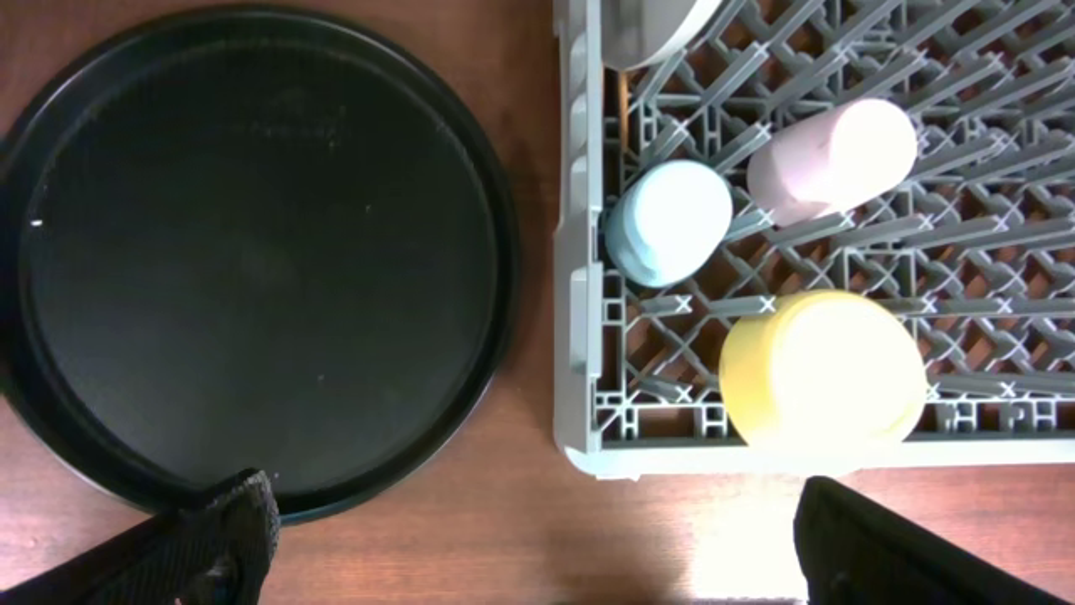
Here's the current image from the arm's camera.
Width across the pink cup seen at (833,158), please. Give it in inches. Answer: I'd estimate 2.5 inches.
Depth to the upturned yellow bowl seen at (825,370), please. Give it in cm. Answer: 31.3 centimetres.
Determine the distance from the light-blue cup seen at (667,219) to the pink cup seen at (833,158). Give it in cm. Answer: Roughly 11.0 centimetres in a straight line.
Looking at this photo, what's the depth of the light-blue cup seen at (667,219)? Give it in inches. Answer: Depth: 12.4 inches.
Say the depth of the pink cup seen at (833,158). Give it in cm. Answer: About 32.4 centimetres from the camera.
